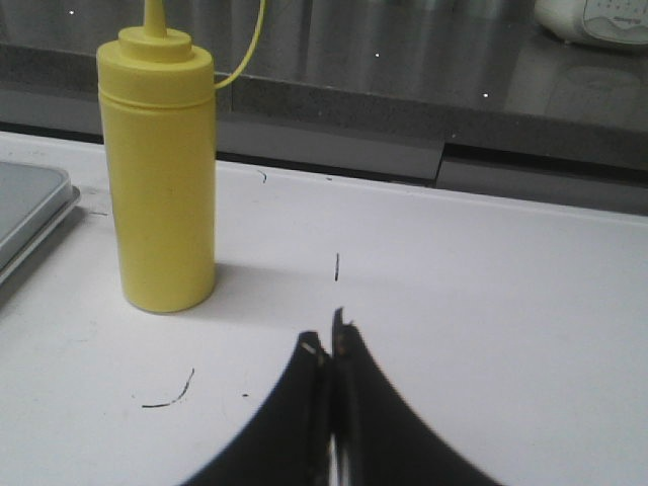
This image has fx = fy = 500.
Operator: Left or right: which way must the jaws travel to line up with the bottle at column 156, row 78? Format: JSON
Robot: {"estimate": "left"}
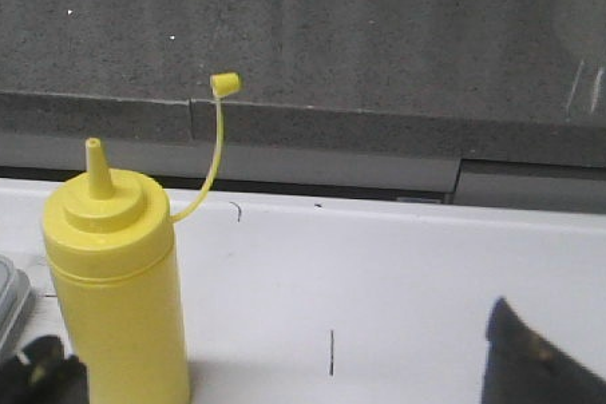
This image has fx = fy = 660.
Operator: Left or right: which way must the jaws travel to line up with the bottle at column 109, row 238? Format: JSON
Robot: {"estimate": "left"}
